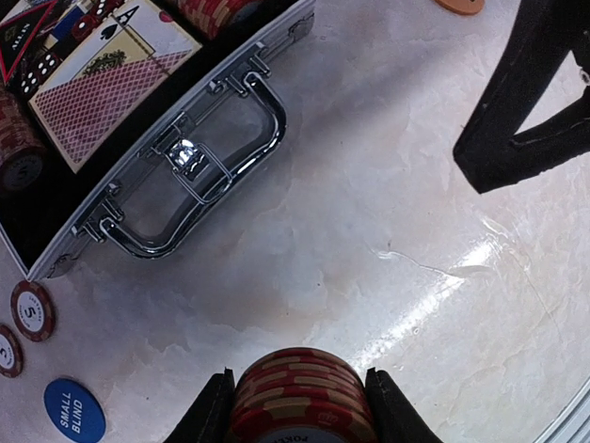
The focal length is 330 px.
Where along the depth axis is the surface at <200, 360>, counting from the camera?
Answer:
Roughly 6.4 in.
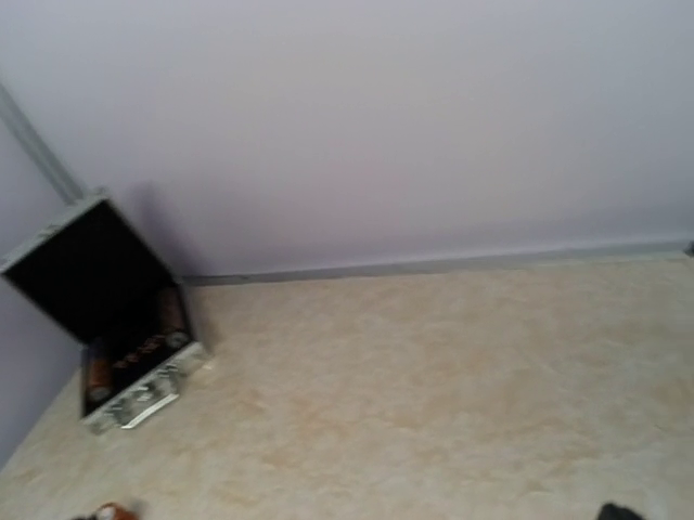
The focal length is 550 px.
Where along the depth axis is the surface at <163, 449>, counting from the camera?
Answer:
Roughly 25.2 in.
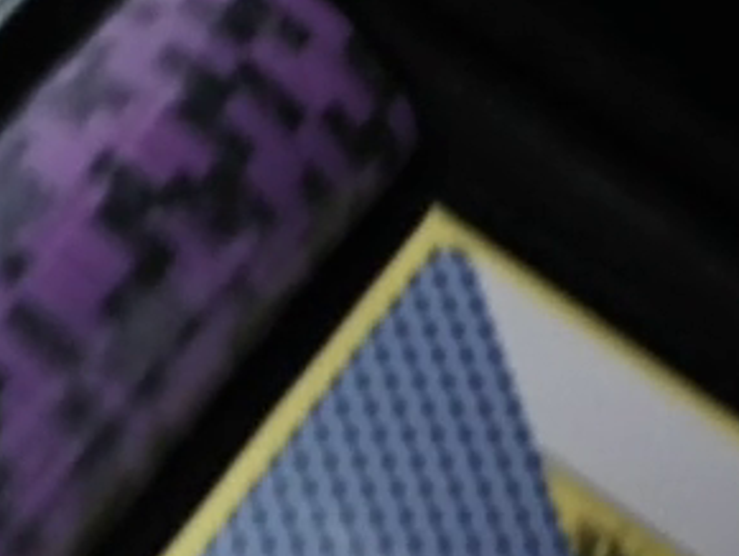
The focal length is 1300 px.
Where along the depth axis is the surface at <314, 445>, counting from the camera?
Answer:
Roughly 5.7 in.
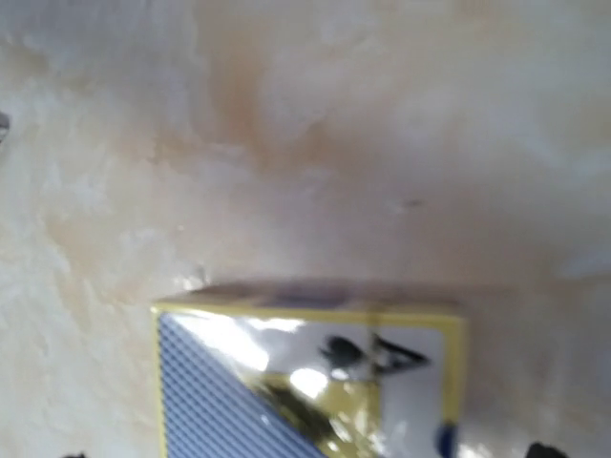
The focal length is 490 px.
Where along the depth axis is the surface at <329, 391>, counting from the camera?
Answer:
Roughly 4.8 in.
